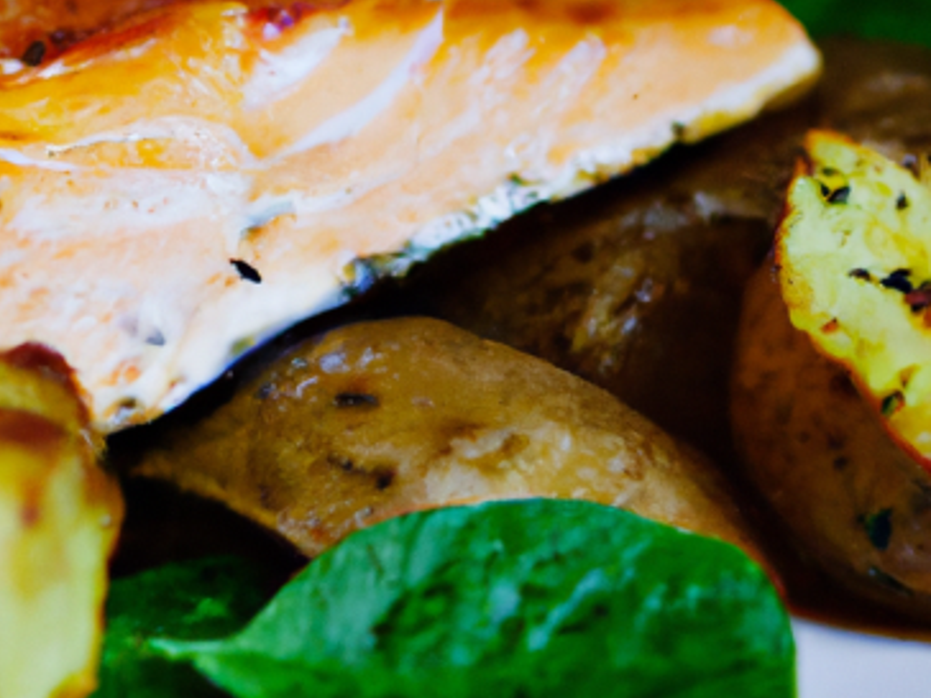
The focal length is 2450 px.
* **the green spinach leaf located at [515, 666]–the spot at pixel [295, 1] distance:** 6.1 cm
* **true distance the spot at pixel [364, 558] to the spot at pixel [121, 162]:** 3.9 cm
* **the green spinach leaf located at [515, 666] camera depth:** 17.1 cm
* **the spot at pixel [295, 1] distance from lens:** 20.4 cm
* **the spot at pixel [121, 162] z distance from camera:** 19.3 cm
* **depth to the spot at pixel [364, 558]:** 17.3 cm
